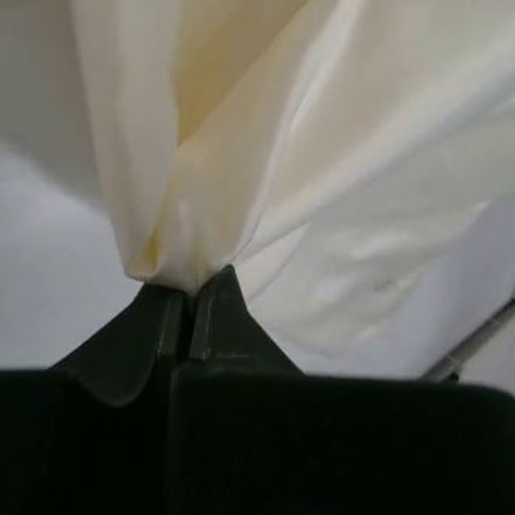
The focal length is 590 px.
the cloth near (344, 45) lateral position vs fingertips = right 4 cm
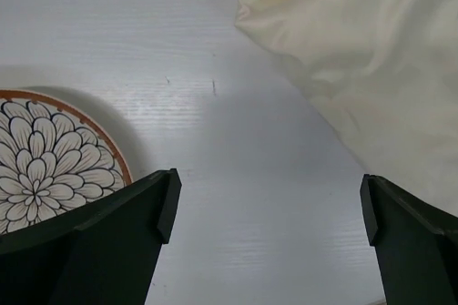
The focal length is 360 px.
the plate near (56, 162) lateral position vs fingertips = left 21 cm
